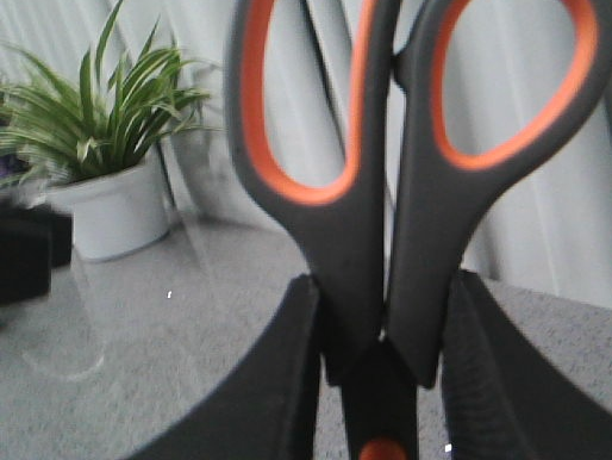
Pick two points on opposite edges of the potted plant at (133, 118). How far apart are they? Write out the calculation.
Actual span ≈ 30.7 cm
Edges: (29, 167), (198, 89)
Span in the image = sqrt((198 - 29)^2 + (167 - 89)^2) = 186 px
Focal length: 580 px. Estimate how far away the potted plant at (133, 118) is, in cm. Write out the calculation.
Distance = focal length * actual span / span in the image = 580 * 30.7 / 186 = 95.7 cm
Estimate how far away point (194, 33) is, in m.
0.85
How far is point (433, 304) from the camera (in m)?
0.11
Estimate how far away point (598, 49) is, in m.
0.12
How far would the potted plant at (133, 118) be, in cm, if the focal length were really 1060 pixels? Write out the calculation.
Distance = focal length * actual span / span in the image = 1060 * 30.7 / 186 = 175.0 cm
